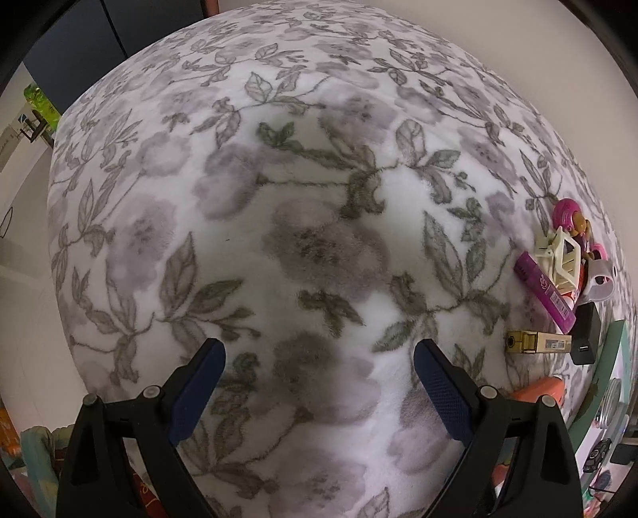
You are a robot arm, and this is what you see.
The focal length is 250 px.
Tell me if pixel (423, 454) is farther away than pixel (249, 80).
no
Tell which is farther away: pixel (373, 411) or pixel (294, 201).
pixel (294, 201)
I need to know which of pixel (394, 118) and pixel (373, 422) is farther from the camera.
pixel (394, 118)
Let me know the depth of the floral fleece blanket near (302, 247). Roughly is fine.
14 centimetres
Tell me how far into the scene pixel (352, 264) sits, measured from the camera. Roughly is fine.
14 centimetres
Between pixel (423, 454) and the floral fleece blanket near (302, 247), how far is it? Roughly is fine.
16 centimetres
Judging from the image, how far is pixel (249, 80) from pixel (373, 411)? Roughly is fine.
29 centimetres
